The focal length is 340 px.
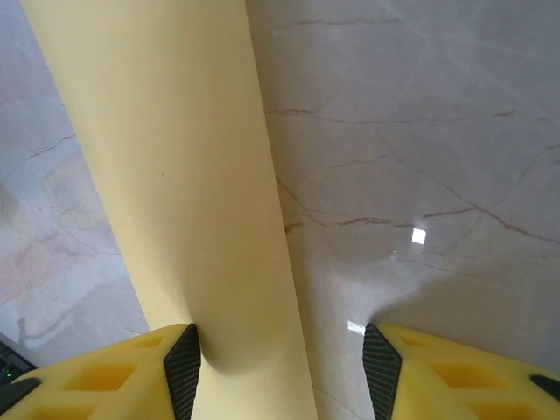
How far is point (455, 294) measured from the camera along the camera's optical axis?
74mm

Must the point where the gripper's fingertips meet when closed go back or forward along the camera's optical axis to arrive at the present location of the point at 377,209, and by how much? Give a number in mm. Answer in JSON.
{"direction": "back", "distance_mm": 18}

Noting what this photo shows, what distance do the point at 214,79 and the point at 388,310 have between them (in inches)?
2.66

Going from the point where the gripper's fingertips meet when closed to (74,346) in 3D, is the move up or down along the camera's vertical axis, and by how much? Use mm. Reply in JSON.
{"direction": "down", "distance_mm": 68}

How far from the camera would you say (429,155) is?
6.4cm

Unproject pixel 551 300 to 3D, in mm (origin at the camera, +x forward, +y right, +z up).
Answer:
(64, 52, -17)

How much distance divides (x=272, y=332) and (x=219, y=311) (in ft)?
0.052

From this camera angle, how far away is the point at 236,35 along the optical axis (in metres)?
0.069

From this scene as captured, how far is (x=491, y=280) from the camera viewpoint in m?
0.068

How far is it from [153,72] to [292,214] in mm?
46

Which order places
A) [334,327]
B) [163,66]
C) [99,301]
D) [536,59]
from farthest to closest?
[99,301] > [334,327] > [163,66] > [536,59]

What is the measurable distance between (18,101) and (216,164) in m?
0.114

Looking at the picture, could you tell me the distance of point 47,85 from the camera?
0.121 metres

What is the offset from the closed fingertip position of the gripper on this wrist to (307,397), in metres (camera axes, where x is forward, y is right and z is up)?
(0.018, 0.009, -0.025)

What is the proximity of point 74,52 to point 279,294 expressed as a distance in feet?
0.292

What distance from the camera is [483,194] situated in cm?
6.2

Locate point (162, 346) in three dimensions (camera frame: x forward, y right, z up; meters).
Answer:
(0.076, -0.025, -0.030)

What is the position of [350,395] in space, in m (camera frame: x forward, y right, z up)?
(0.108, 0.024, -0.059)

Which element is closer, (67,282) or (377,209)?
(377,209)

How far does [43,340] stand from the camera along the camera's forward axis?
311 millimetres

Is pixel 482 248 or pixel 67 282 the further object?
pixel 67 282

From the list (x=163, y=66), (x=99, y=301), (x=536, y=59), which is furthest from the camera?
(x=99, y=301)

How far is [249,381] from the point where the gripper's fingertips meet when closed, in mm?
19

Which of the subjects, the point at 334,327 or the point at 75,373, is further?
the point at 334,327

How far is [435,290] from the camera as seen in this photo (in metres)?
0.076

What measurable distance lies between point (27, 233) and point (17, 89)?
0.339 feet

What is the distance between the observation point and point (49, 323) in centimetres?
27.0
